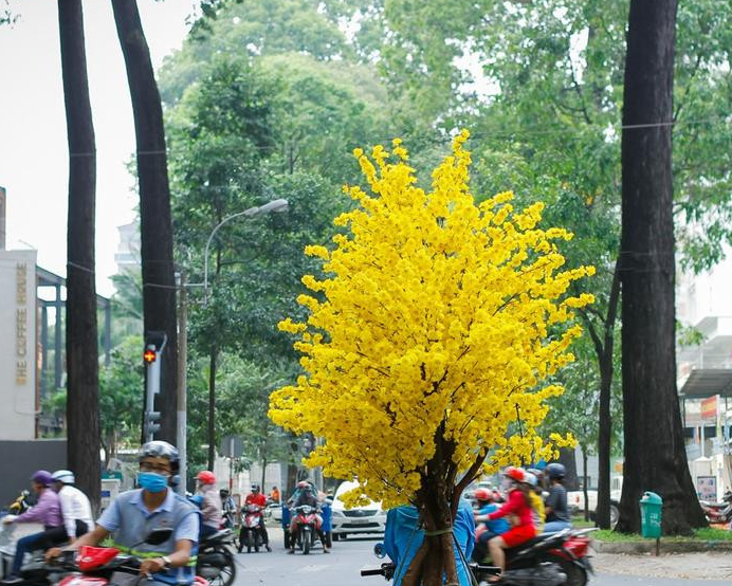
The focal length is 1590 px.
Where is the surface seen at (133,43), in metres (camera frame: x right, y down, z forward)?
(-5.06, -5.43, 35.10)

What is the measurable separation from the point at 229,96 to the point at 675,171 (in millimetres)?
14286

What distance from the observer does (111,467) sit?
6372cm

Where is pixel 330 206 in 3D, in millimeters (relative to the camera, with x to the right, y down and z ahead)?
(-1082, -2642, 48938)

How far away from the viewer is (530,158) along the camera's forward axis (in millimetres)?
44374

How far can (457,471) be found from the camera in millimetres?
8508

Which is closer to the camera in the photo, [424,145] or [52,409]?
[424,145]

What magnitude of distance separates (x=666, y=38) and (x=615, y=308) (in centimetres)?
1277

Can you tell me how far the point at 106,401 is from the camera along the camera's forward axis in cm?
6648

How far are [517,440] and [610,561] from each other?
19.4m

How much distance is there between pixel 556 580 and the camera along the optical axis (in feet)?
64.5

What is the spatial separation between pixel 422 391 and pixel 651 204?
22.3 meters

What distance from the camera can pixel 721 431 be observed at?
6669 centimetres

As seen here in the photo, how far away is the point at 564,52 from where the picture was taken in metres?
42.1

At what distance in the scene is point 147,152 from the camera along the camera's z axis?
117ft

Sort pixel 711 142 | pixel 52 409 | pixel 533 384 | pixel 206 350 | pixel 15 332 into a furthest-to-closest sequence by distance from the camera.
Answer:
pixel 52 409 → pixel 15 332 → pixel 206 350 → pixel 711 142 → pixel 533 384

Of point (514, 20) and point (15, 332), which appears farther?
point (15, 332)

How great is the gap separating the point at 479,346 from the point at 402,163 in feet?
5.80

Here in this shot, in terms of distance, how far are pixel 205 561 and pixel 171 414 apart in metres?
17.4

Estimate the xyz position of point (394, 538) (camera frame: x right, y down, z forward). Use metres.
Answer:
(0.15, 1.32, 8.48)

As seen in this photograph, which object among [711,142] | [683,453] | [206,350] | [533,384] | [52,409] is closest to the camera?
[533,384]

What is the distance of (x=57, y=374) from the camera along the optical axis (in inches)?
3088
